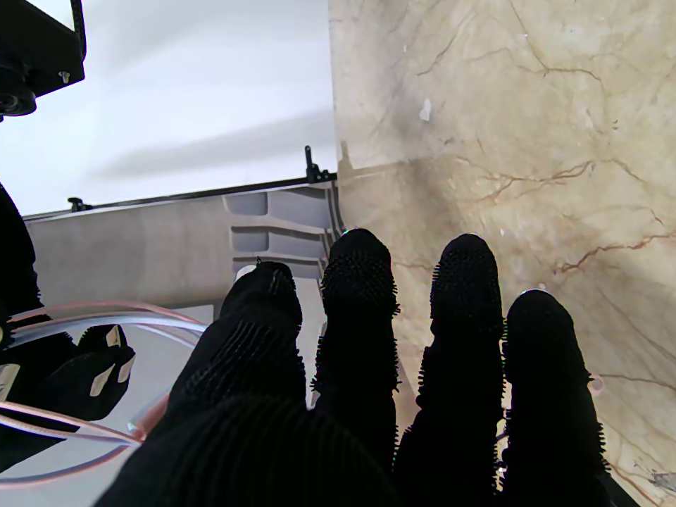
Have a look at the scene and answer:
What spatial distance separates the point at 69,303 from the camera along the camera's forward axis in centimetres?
77.5

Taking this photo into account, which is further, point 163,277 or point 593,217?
point 163,277

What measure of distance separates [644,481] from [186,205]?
0.94 m

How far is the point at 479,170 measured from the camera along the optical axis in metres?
0.28

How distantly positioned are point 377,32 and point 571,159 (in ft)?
1.09

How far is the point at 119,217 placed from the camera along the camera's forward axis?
91.3 centimetres

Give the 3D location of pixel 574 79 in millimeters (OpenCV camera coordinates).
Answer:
(115, -84, 184)

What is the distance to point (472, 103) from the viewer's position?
0.28 meters

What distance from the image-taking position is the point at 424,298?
450 mm

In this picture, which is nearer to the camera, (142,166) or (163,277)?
(163,277)

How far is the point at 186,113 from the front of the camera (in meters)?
1.44

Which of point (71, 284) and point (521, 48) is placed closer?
point (521, 48)

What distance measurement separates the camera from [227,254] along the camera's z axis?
89.0 cm

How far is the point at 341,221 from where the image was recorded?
93.4cm

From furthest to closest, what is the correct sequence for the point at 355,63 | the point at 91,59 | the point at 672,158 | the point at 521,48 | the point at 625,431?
the point at 91,59, the point at 355,63, the point at 521,48, the point at 625,431, the point at 672,158

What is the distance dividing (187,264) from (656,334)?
2.780 ft

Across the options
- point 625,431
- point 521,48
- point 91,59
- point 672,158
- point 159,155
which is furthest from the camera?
point 159,155

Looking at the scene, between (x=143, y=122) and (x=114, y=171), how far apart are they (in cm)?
24.5

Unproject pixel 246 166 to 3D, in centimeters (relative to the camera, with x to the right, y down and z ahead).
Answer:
(-37.2, -35.5, 160.9)

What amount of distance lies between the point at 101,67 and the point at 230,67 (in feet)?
1.36

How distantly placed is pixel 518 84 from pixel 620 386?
17.4 centimetres

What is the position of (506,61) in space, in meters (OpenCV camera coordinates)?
(0.102, -0.116, 0.232)

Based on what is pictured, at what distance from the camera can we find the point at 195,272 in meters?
0.85
